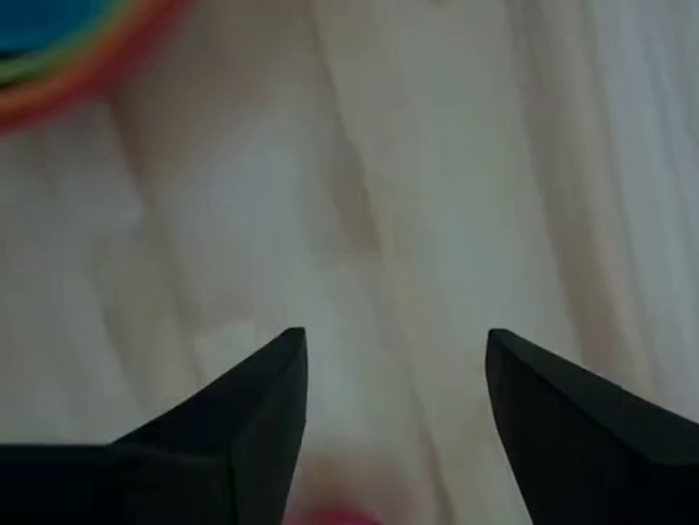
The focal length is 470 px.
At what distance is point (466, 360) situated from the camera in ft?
1.069

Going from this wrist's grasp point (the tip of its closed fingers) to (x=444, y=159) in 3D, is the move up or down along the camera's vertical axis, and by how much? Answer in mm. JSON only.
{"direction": "up", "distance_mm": 86}

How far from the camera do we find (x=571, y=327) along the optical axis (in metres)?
0.324

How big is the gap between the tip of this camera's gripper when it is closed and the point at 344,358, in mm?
221

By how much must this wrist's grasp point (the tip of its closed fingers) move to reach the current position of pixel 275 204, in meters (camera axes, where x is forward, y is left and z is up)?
(0.202, 0.059, 0.057)

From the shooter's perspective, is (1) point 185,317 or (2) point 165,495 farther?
(1) point 185,317

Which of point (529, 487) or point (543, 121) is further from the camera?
point (543, 121)

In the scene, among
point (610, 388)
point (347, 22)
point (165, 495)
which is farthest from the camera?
point (347, 22)

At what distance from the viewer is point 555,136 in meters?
0.308

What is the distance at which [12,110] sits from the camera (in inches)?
7.83

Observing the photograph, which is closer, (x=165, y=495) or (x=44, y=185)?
(x=165, y=495)

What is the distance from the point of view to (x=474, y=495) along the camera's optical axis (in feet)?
1.110

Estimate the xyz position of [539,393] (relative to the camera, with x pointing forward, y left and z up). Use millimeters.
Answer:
(79, -32, -22)

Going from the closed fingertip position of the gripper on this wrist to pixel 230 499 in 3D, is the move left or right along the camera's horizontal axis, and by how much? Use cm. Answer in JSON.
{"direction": "left", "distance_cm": 2.6}

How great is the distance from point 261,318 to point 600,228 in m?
0.237

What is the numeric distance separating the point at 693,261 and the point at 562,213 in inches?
3.88

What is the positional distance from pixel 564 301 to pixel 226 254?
231mm

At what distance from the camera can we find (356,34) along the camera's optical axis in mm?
298

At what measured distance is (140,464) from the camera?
4.0cm

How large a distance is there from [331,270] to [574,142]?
0.181 metres

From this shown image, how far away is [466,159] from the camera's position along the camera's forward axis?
309 millimetres

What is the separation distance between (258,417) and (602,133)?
31.8cm

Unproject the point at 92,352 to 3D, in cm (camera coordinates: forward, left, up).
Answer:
(32.1, 17.6, -6.1)

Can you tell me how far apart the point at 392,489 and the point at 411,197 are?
0.207 metres

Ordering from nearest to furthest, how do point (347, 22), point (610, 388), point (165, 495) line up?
point (165, 495) → point (610, 388) → point (347, 22)

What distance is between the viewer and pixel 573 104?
1.002ft

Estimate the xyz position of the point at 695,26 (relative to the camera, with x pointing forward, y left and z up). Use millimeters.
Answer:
(300, -222, 151)
